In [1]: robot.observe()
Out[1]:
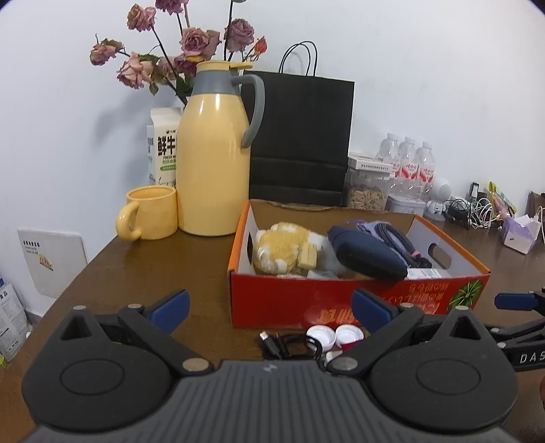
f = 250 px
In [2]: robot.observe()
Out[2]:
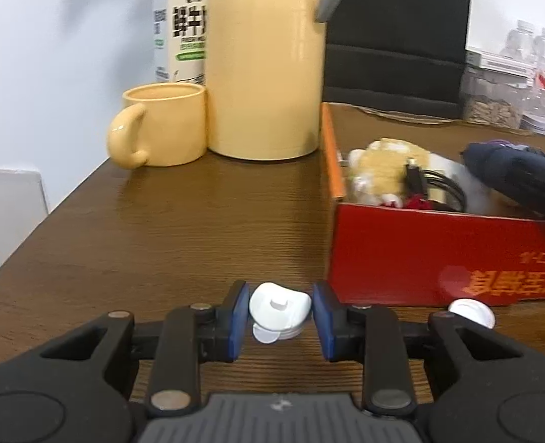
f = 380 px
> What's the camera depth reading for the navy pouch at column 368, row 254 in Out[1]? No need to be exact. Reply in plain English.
Along the camera's viewing axis, the navy pouch at column 368, row 254 in Out[1] is 0.21 metres out.
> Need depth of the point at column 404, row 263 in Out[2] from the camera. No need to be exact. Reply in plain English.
The point at column 404, row 263 in Out[2] sits 0.20 metres from the camera.
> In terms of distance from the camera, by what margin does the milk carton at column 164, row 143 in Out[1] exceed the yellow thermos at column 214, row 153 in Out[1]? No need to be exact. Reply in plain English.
The distance from the camera to the milk carton at column 164, row 143 in Out[1] minus the distance to the yellow thermos at column 214, row 153 in Out[1] comes out to 0.06 metres.
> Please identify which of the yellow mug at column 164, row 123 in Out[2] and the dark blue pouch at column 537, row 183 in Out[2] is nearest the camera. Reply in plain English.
Between the dark blue pouch at column 537, row 183 in Out[2] and the yellow mug at column 164, row 123 in Out[2], the nearer to the camera turns out to be the dark blue pouch.
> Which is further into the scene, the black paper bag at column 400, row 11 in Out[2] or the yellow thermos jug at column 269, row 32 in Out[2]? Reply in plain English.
Between the black paper bag at column 400, row 11 in Out[2] and the yellow thermos jug at column 269, row 32 in Out[2], the object deeper in the scene is the black paper bag.
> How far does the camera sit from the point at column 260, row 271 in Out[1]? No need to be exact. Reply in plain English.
The camera is separated from the point at column 260, row 271 in Out[1] by 0.31 metres.
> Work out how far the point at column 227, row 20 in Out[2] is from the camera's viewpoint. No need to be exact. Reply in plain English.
The distance from the camera to the point at column 227, row 20 in Out[2] is 0.35 metres.
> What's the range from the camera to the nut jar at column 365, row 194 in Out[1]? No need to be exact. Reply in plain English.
From the lens, the nut jar at column 365, row 194 in Out[1] is about 0.57 metres away.
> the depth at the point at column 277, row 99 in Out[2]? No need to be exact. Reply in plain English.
From the lens, the point at column 277, row 99 in Out[2] is about 0.38 metres away.
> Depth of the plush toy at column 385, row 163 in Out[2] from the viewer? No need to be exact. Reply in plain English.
The camera is separated from the plush toy at column 385, row 163 in Out[2] by 0.26 metres.
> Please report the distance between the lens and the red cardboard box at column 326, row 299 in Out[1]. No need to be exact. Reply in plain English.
From where the picture was taken, the red cardboard box at column 326, row 299 in Out[1] is about 0.23 metres away.
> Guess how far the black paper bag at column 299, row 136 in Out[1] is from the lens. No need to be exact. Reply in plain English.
Seen from the camera, the black paper bag at column 299, row 136 in Out[1] lies at a depth of 0.54 metres.
